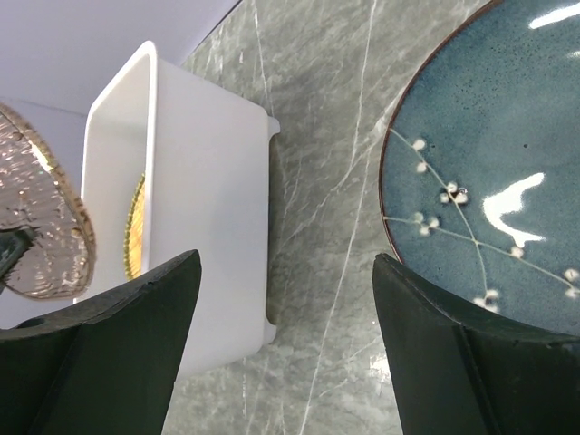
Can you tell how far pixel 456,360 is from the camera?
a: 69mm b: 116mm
a

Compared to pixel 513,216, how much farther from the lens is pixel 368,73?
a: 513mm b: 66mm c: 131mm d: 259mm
c

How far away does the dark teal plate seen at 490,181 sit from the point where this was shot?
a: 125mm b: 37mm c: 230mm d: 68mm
c

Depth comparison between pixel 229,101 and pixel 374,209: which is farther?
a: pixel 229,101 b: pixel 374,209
a

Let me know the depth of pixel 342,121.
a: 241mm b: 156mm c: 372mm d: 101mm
c

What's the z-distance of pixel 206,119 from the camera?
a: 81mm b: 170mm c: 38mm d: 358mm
d

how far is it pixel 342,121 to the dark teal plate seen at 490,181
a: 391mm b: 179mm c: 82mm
b

